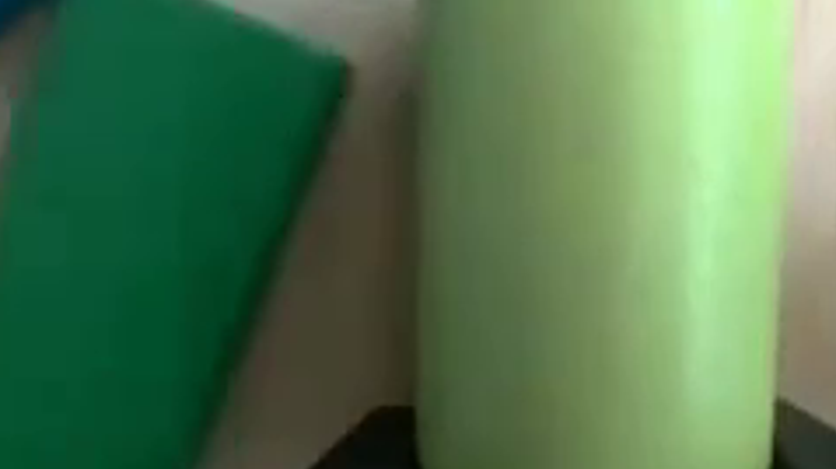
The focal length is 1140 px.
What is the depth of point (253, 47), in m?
0.09
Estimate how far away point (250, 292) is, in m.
0.10
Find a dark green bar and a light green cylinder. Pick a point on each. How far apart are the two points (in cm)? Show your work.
Dark green bar: at (173, 117), depth ≈ 9.3 cm
Light green cylinder: at (610, 29), depth ≈ 7.9 cm
Difference across the image ≈ 3.4 cm
Depth difference = 9.3 − 7.9 = 1.4 cm
Total distance = √(difference across the image² + depth difference²) = √(3.4² + 1.4²) = 3.7 cm
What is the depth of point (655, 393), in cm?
8.2
